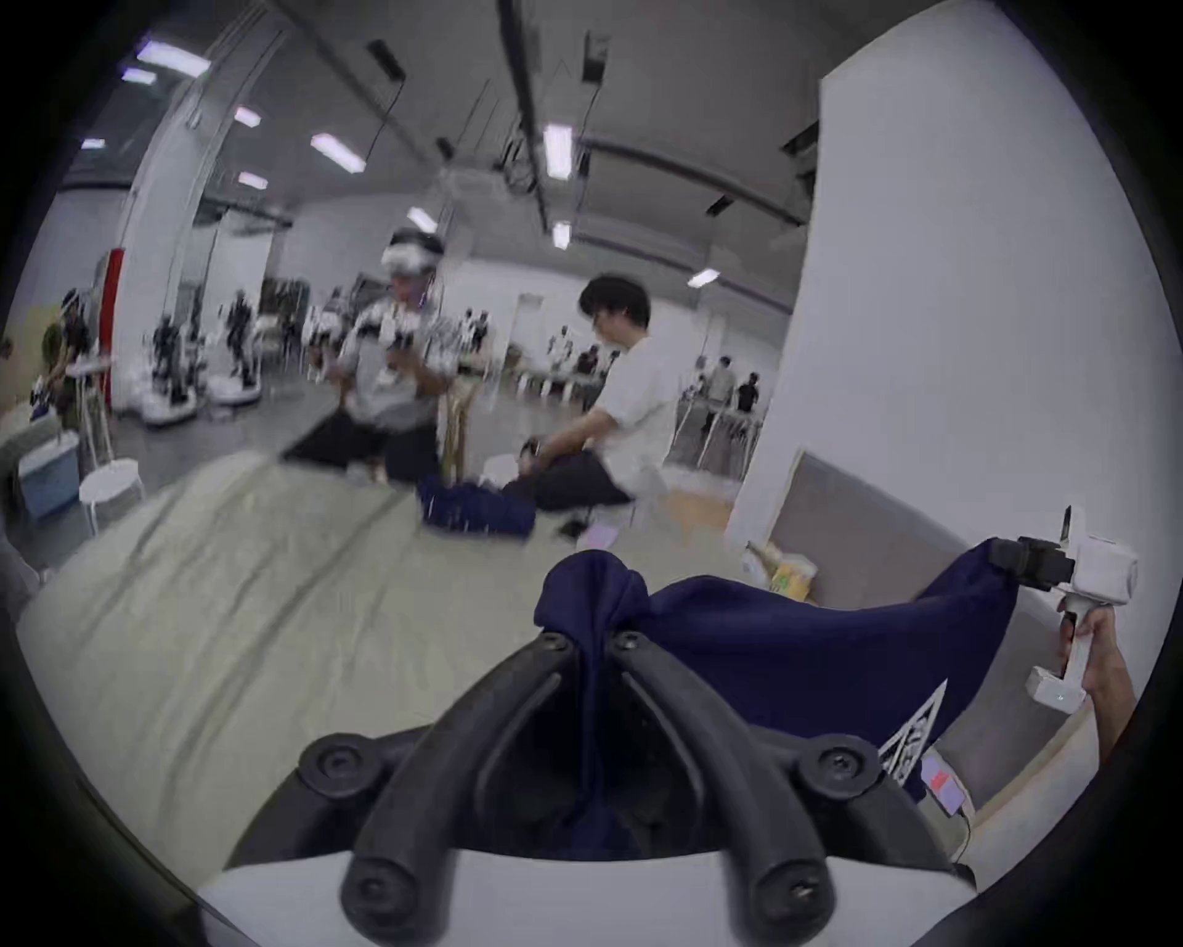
[INFO] the shirt at (638, 396) size along longest axis: 18.2 inches
